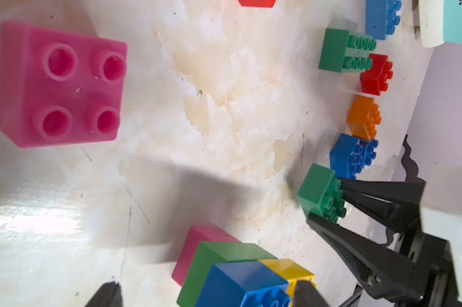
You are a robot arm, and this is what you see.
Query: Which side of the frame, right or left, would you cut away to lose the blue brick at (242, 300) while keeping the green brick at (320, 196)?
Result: Left.
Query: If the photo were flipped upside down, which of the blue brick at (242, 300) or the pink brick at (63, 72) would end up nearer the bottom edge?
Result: The pink brick.
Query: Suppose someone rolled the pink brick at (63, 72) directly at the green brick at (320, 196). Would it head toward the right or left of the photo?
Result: Right.
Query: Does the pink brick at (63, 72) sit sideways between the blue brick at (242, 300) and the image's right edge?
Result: No.
